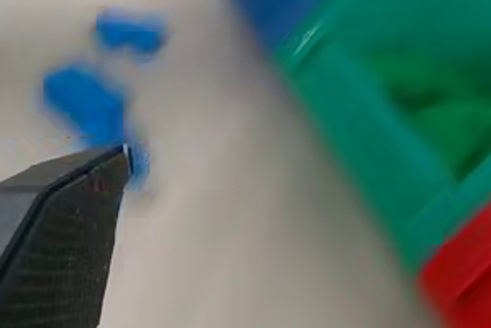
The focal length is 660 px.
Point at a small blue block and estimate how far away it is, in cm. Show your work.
Position in the image: (130, 32)
Edge pixels: (95, 28), (165, 38)
Size in the image = sqrt((165 - 95)**2 + (38 - 28)**2) = 71 px
Real size ~ 3.3 cm
Distance from the camera = focal length * real size / size in the image = 660 * 3.3 / 71 = 30.7 cm
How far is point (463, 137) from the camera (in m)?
0.257
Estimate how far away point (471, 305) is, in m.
0.194
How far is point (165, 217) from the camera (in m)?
0.240
